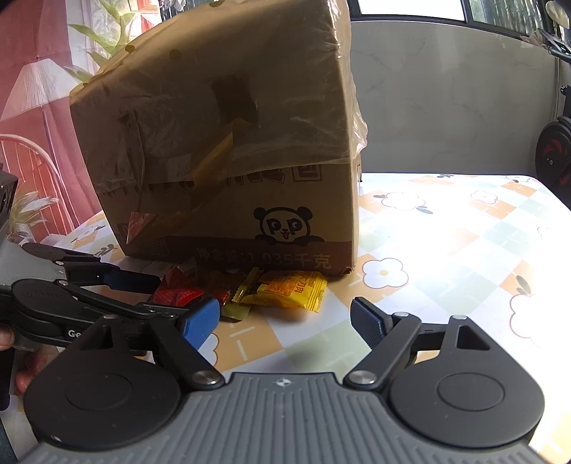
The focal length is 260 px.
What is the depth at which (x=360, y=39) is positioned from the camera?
1.06 m

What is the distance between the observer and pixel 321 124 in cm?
15.5

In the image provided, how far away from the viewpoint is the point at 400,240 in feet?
0.80

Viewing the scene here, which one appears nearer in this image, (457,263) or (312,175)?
(312,175)

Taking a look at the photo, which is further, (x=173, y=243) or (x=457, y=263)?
(x=173, y=243)

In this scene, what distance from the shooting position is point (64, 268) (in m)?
0.15

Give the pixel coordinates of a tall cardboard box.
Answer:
[232, 160]

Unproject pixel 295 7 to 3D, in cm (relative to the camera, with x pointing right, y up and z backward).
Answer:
(0.7, 13.3, -11.3)

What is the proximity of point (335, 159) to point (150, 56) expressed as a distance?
157 mm

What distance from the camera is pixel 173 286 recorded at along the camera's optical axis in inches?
8.35

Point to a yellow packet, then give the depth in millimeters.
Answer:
(286, 288), 199 millimeters

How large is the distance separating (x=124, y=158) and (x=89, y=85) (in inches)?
3.68

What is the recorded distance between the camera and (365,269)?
22.0cm

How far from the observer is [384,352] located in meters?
0.07

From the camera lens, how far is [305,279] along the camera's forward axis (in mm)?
210

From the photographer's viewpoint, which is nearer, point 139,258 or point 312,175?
point 312,175

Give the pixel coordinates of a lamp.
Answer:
[36,89]

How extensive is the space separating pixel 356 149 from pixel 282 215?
0.246 ft

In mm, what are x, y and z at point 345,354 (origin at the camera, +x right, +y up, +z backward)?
(40, -76, -155)

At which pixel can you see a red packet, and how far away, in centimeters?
(175,294), 20.4 centimeters

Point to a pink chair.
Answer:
(21, 160)

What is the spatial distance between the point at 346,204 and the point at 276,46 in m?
0.12
